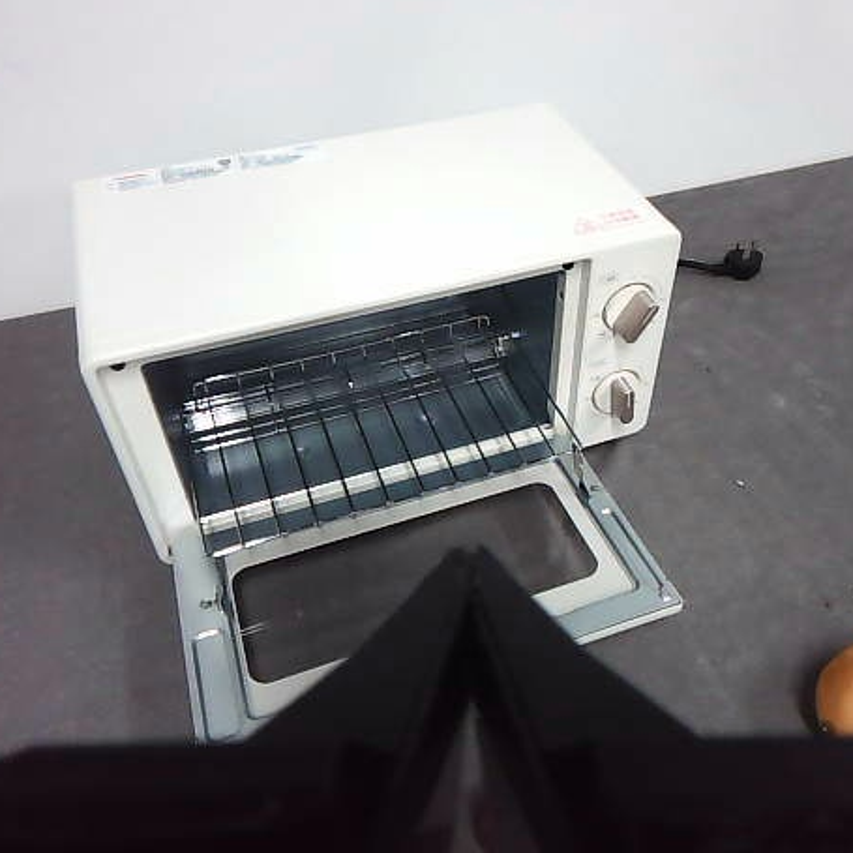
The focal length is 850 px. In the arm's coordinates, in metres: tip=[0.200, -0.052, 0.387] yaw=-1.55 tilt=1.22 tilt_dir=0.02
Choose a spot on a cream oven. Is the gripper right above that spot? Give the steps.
Cream oven: at (360, 312)
Where the gripper would land: below the picture
Error right in the picture ≈ -0.064 m
Error up in the picture ≈ 0.329 m
Picture right, in the arm's axes = (cos(yaw), sin(yaw)) = (cos(-1.55), sin(-1.55)) = (0.021, -1.000)
Picture up, in the arm's axes = (-sin(yaw), cos(yaw)) = (1.000, 0.021)
Move = error right × picture right + error up × picture up = -0.064 × (0.021, -1.000) + 0.329 × (1.000, 0.021) = (0.328, 0.071) m
Goal = tip + move = (0.200, -0.052) + (0.328, 0.071) = (0.528, 0.019) m
Distance to move = √(0.328² + 0.071²) = 0.336 m
Lined up (within 0.02 m)? 0.336 ≥ 0.02, so no
